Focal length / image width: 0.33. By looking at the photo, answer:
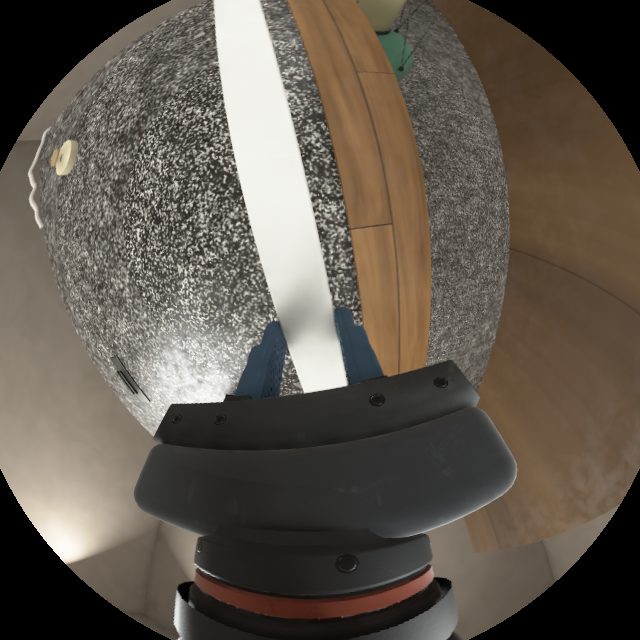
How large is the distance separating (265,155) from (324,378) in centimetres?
16.3

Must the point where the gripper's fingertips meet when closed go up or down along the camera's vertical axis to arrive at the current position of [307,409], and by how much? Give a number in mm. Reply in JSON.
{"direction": "down", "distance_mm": 22}

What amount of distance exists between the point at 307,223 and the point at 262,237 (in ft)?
0.091

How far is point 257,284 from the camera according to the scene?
41.2 cm

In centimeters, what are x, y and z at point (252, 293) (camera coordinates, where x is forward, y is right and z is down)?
(42.1, -13.9, -5.5)

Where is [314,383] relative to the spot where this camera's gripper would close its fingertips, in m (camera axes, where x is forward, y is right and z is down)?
(0.017, 0.003, 0.048)

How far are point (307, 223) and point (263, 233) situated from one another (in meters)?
0.026

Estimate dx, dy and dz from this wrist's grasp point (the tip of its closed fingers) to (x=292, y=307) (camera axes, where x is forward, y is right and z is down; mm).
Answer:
(-15, -10, -13)

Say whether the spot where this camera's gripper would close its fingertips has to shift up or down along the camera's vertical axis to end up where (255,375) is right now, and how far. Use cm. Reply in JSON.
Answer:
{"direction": "down", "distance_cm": 2.2}

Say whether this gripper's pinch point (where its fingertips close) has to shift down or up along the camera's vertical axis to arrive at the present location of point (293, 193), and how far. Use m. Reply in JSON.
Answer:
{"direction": "up", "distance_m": 0.076}

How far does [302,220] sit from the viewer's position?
4.43 inches

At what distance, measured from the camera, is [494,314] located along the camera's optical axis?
1.355m

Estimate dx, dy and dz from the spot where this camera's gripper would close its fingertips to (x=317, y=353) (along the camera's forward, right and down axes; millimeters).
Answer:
(3, 6, 20)

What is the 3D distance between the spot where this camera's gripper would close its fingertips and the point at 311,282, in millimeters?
35

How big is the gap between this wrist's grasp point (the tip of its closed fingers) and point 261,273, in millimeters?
289

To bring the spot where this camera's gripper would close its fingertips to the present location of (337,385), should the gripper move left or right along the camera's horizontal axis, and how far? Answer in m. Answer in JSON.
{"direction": "right", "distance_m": 0.022}

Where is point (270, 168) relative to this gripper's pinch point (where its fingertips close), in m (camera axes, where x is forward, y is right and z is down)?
(-0.056, -0.021, -0.090)

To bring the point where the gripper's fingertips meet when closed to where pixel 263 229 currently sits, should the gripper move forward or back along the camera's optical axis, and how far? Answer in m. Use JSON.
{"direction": "back", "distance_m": 0.039}

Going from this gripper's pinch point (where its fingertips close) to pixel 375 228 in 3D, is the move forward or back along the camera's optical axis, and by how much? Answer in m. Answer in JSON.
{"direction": "forward", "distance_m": 0.199}

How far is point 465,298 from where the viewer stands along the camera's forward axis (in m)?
1.279
